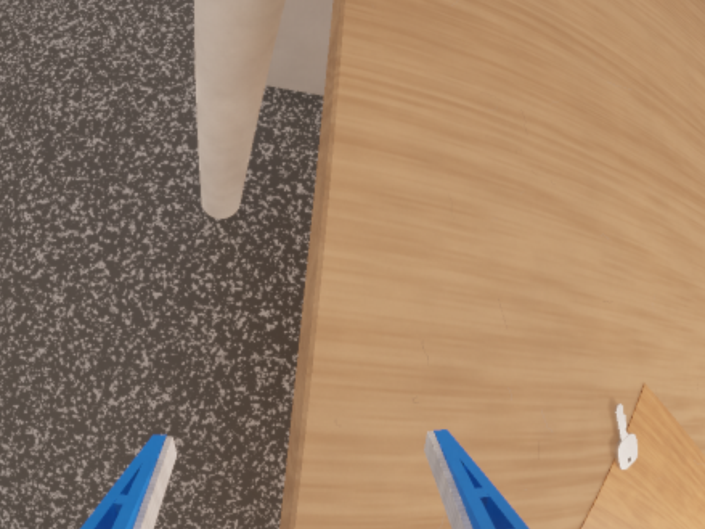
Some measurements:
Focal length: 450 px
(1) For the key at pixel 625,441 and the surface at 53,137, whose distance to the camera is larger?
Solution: The surface at 53,137.
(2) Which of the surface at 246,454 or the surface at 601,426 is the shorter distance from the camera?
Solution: The surface at 601,426.
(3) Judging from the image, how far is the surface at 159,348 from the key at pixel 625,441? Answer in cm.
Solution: Roughly 88.6 cm.
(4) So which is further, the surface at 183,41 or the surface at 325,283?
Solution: The surface at 183,41.
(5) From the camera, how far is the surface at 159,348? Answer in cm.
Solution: Roughly 89.3 cm.
